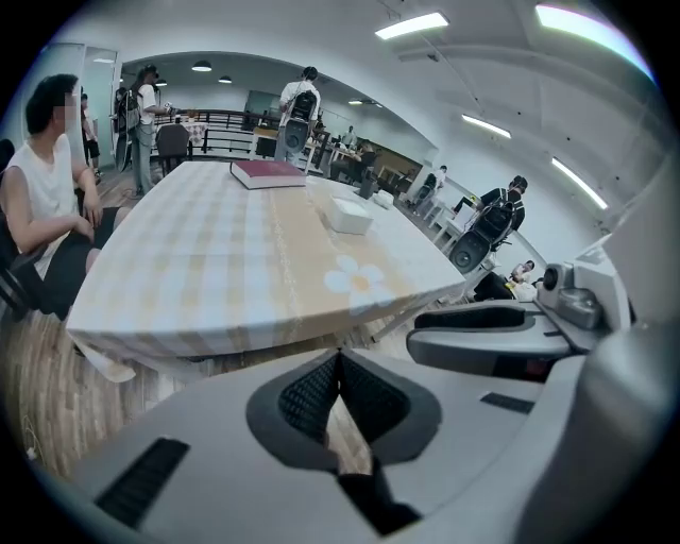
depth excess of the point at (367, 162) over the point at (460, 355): 247 centimeters
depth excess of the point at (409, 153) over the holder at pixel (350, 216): 376 centimeters
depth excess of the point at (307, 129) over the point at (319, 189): 78 centimeters
